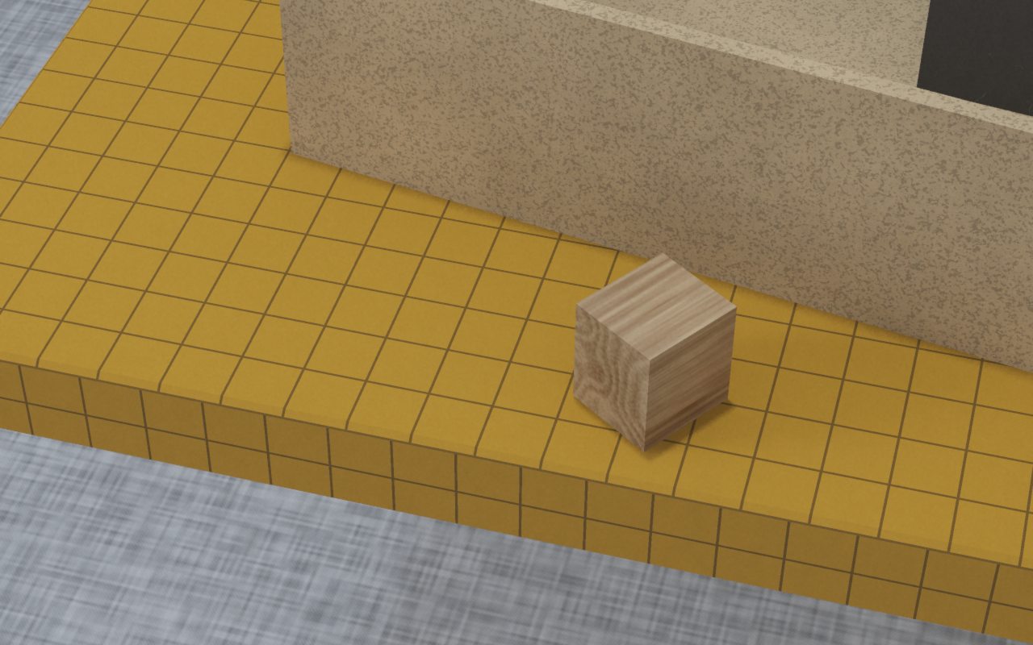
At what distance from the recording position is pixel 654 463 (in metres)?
0.56

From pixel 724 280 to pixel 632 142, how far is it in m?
0.05

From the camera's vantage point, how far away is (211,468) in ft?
1.97

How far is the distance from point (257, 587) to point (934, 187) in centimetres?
114.0

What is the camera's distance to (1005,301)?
57.9 cm

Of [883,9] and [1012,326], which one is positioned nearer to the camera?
[1012,326]

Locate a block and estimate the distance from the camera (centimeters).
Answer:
[653, 351], 54.9 centimeters

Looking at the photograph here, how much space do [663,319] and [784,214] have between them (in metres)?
0.06

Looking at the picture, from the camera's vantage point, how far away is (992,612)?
0.56 metres

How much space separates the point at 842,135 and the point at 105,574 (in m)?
1.17

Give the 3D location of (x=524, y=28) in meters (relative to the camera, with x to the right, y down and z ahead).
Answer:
(0.002, -0.076, 0.589)

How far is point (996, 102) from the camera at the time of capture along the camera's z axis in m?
0.67

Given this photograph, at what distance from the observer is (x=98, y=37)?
69.6 cm

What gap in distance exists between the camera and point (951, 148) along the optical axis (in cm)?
55.6

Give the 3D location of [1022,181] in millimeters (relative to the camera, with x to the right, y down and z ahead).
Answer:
(123, -35, 553)

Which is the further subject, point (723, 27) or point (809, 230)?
point (723, 27)

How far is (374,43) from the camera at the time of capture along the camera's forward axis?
0.61m
